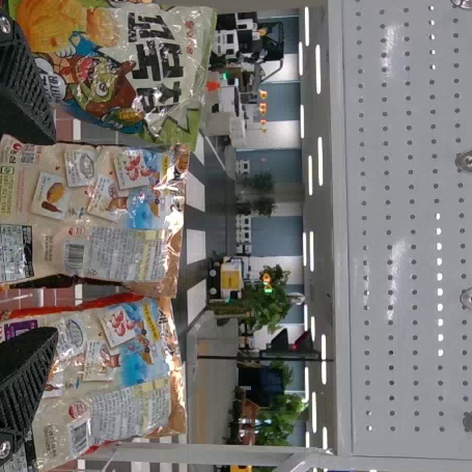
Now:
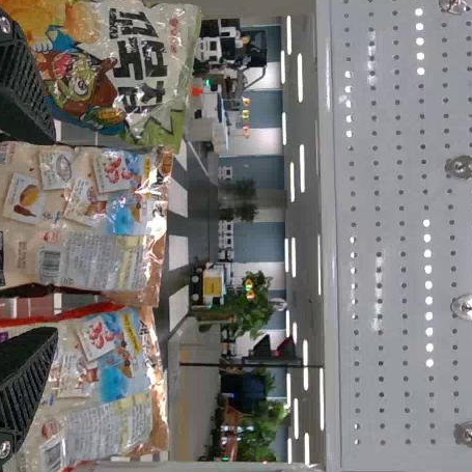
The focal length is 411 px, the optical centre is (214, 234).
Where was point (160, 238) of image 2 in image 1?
[177, 231]
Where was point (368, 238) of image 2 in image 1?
[379, 231]
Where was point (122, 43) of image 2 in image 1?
[141, 46]
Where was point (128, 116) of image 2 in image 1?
[146, 116]
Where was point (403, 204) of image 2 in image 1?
[413, 198]
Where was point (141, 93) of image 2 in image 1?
[159, 94]
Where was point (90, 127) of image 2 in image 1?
[111, 126]
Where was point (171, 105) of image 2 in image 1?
[187, 104]
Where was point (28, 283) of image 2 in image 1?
[55, 274]
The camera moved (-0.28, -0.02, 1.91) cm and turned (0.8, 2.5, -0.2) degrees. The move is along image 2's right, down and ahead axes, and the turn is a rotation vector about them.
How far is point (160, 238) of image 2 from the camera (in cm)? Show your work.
Match in image 1: (177, 231)
Lens distortion: small
Without the rotation = (177, 231) rotated by (-0.8, -2.5, 0.2) degrees = (159, 237)
Shift in x = 159 - 160 = -1 px, too small to triangulate
Estimated depth ≈ 42.3 cm
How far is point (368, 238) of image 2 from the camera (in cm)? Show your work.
Match in image 1: (379, 231)
Lens distortion: small
Without the rotation = (379, 231) rotated by (-0.8, -2.5, 0.2) degrees = (359, 237)
Shift in x = 359 - 368 = -9 px, too small to triangulate
Estimated depth ≈ 42.6 cm
